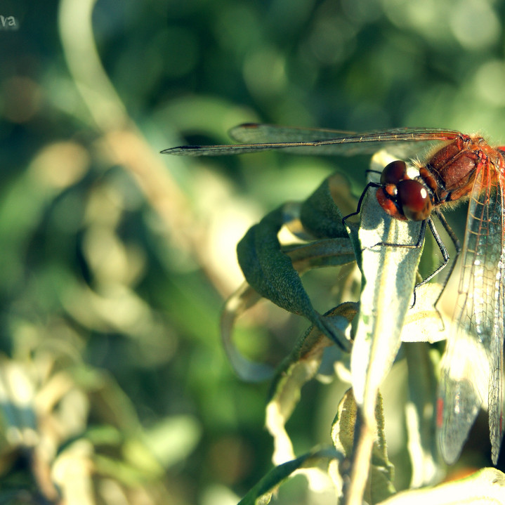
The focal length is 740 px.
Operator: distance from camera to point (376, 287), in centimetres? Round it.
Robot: 6 cm
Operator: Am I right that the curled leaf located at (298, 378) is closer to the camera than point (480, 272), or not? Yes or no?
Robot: Yes
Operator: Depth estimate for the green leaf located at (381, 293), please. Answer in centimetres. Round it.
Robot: 6 cm
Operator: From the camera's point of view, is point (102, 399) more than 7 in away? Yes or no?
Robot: No
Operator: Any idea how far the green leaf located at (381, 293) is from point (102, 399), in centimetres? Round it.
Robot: 6 cm
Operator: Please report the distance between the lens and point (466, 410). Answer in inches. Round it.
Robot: 3 in
